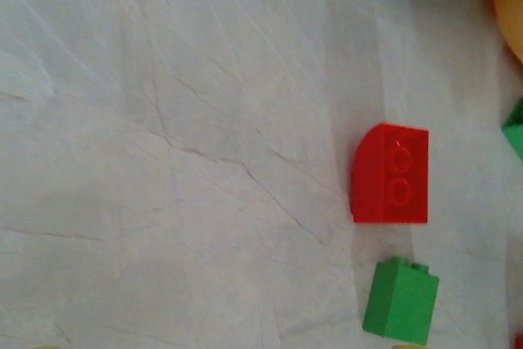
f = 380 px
Before I do anything, I need to know how wide the green brick at (404, 289) is. Give it in millimetres. 34
